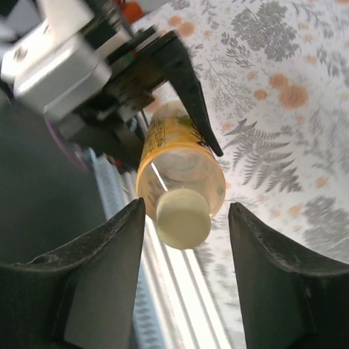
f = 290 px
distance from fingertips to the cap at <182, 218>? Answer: 0.3 inches
